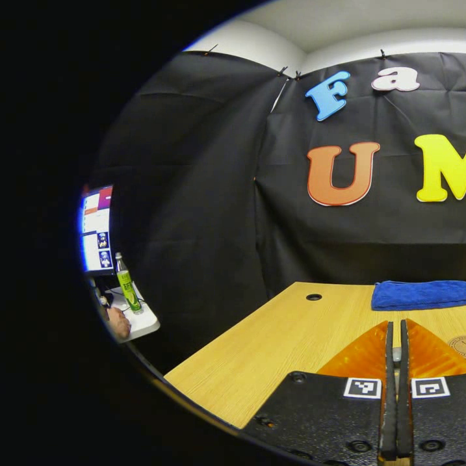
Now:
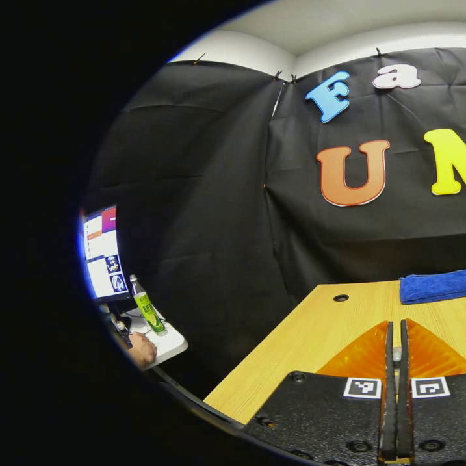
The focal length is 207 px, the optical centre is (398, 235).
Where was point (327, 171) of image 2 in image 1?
[316, 169]
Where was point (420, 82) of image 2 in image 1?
[418, 86]
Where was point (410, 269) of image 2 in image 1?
[388, 275]
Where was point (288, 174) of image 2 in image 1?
[278, 169]
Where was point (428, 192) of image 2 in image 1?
[413, 198]
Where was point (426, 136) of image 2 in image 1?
[416, 141]
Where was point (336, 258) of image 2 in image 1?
[316, 258]
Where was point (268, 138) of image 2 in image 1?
[264, 132]
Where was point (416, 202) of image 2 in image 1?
[400, 207]
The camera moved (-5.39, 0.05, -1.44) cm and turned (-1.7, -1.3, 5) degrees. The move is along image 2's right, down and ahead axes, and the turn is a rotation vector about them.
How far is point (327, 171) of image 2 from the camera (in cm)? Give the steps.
In image 1: (316, 169)
Lens distortion: too large to triangulate
Depth: about 76.3 cm
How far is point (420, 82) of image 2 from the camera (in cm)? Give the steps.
In image 1: (418, 86)
Lens distortion: too large to triangulate
Depth: about 69.4 cm
